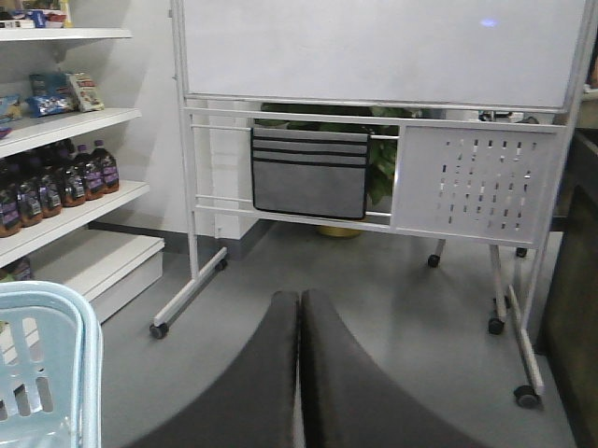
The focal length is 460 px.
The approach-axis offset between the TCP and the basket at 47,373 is 7.2 in.
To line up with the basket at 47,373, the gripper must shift left.
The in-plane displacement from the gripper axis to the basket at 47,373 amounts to 7.3 in to the left and 6.7 in down.
